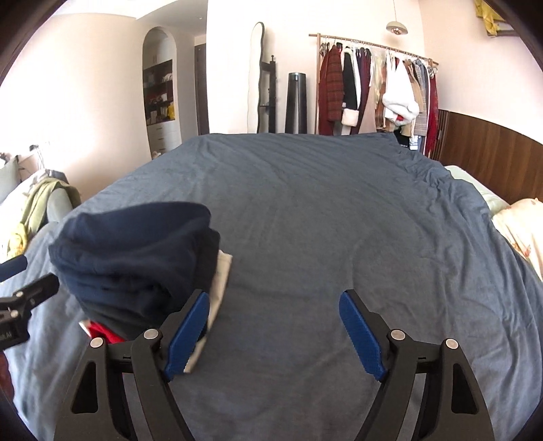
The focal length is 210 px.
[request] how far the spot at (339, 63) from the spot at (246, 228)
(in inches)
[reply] 53.7 in
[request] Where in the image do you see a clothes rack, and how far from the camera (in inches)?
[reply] (373, 81), 40.3 in
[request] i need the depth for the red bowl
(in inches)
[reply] No red bowl in view
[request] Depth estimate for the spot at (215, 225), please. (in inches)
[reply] 17.0 in
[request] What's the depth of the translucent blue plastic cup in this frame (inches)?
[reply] Not visible
